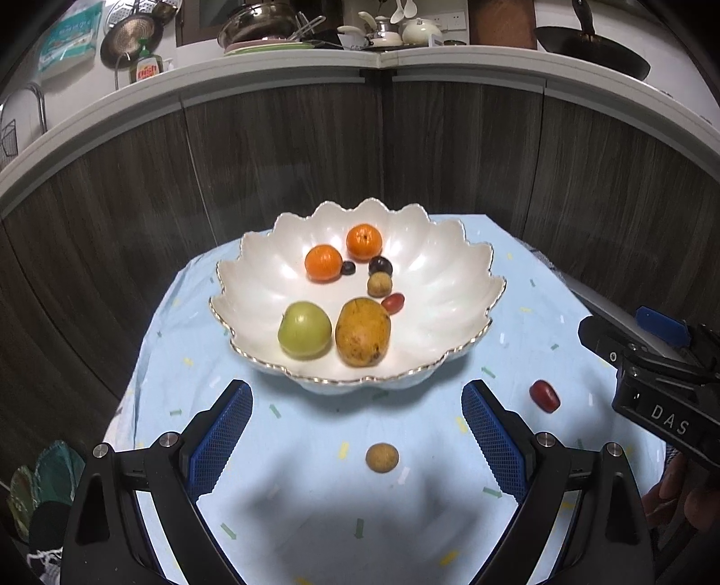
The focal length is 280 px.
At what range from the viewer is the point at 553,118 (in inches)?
11.08

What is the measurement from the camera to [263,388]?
232 millimetres

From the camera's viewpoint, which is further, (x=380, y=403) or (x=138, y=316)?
(x=138, y=316)

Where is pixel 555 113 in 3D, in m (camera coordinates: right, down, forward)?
(0.318, -0.307, 0.272)

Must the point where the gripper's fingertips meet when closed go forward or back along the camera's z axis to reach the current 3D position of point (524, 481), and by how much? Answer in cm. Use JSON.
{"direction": "back", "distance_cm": 7.6}

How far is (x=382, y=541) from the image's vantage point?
0.133 m

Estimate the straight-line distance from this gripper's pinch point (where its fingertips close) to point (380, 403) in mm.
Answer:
102

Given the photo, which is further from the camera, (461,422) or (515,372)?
(515,372)

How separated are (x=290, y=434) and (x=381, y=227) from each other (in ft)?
0.914

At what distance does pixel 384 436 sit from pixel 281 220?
283mm

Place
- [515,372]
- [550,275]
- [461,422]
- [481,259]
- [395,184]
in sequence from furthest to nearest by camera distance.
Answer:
[395,184] → [550,275] → [481,259] → [515,372] → [461,422]

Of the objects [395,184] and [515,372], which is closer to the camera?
[515,372]

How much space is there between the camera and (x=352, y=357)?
225mm

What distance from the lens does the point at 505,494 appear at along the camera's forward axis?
0.474ft

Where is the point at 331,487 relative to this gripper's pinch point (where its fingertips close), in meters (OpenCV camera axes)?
(-0.018, 0.094, 0.035)

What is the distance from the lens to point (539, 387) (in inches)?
7.74

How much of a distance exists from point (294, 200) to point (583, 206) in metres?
0.557

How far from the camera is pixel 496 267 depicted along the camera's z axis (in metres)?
0.347

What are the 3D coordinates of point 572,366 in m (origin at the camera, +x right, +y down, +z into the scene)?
(0.222, 0.062, 0.216)

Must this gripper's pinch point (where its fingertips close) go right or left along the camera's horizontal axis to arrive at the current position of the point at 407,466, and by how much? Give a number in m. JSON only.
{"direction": "right", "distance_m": 0.037}

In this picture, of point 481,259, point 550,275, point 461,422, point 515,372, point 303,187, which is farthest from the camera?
point 303,187

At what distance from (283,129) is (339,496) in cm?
56.4

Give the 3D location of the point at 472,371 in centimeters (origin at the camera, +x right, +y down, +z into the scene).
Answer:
(10.6, 6.0, 23.4)

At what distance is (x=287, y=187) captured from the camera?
519 millimetres

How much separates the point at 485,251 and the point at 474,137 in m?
0.317

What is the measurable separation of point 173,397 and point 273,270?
0.189m

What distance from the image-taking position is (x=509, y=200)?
1.432 ft
